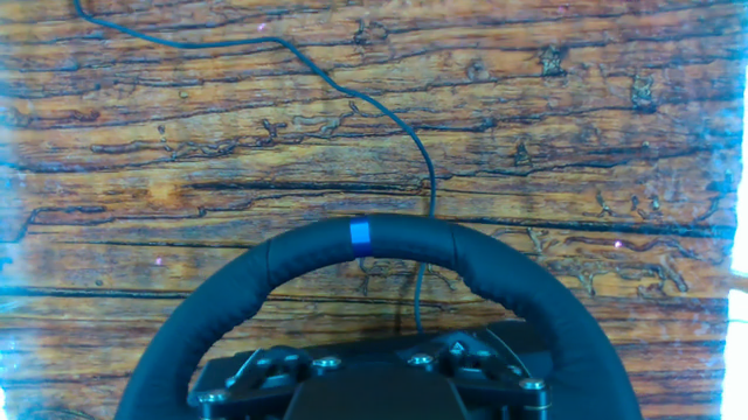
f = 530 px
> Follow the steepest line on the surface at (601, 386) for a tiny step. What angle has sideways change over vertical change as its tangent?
47°.
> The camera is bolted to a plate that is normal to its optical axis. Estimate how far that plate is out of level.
6°.
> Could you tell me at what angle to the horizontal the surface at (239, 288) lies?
35°.
